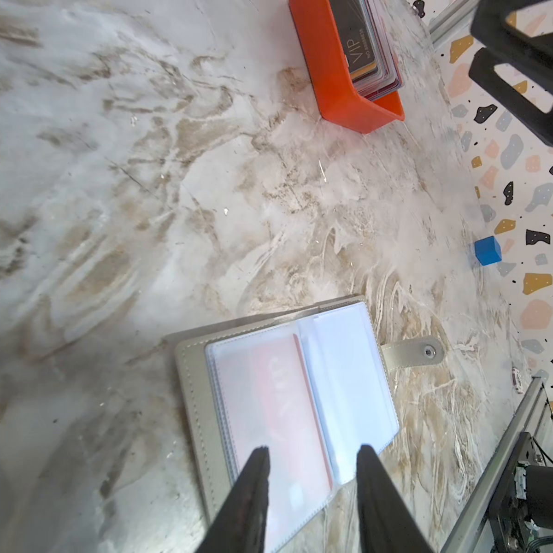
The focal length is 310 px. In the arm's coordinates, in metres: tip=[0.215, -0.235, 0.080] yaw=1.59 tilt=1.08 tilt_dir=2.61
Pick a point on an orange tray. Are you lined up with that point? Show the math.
Orange tray: at (359, 114)
Going straight down, the gripper lands at: (202, 457)
Offset right in the image ≈ 0.101 m
Offset up in the image ≈ 0.253 m
Image right, in the arm's axes = (cos(yaw), sin(yaw)) = (cos(1.59), sin(1.59)) = (-0.019, 1.000)
Image up, in the arm's axes = (-sin(yaw), cos(yaw)) = (-1.000, -0.019)
Move = offset right × image right + offset up × image up = 0.101 × (-0.019, 1.000) + 0.253 × (-1.000, -0.019) = (-0.255, 0.096) m
New position = tip + move = (0.215, -0.235) + (-0.255, 0.096) = (-0.040, -0.139) m
Length of the move = √((-0.255)² + 0.096²) = 0.272 m
Lined up (within 0.02 m)? 0.272 ≥ 0.02, so no
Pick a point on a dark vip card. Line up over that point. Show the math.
Dark vip card: at (365, 58)
Going straight down, the gripper lands at: (202, 457)
Offset right in the image ≈ 0.085 m
Offset up in the image ≈ 0.284 m
Image right, in the arm's axes = (cos(yaw), sin(yaw)) = (cos(1.59), sin(1.59)) = (-0.019, 1.000)
Image up, in the arm's axes = (-sin(yaw), cos(yaw)) = (-1.000, -0.019)
Move = offset right × image right + offset up × image up = 0.085 × (-0.019, 1.000) + 0.284 × (-1.000, -0.019) = (-0.286, 0.080) m
New position = tip + move = (0.215, -0.235) + (-0.286, 0.080) = (-0.071, -0.155) m
Length of the move = √((-0.286)² + 0.080²) = 0.297 m
Already lined up (within 0.02 m)? 0.297 ≥ 0.02, so no
